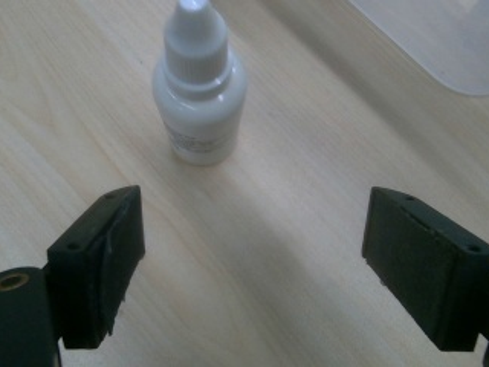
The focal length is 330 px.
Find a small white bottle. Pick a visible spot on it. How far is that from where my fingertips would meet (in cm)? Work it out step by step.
Where the fingertips would meet: pixel (248, 202), depth ≈ 11.2 cm
Small white bottle: pixel (199, 74), depth ≈ 8.8 cm
Ahead = object depth − fingertip depth = 8.8 − 11.2 = -2.4 cm
Right of the fingertips ≈ -1.5 cm
Down from the fingertips ≈ -3.6 cm
Distance = √(ahead² + right² + down²) = √((-2.4)² + (-1.5)² + (-3.6)²) = 4.6 cm
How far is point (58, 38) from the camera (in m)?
0.16
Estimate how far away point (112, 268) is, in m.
0.08
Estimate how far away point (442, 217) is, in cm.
7.7
